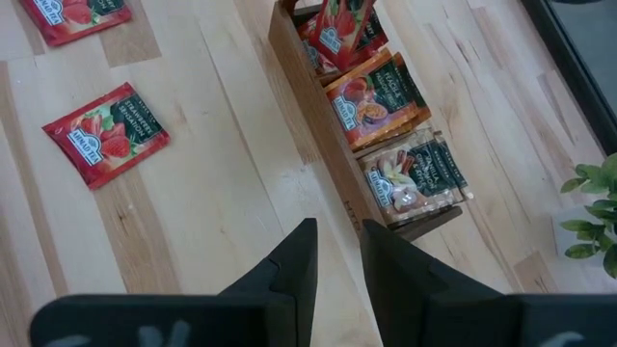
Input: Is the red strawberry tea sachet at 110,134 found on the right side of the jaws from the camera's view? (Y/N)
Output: N
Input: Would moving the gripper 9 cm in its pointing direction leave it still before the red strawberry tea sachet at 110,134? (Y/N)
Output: Y
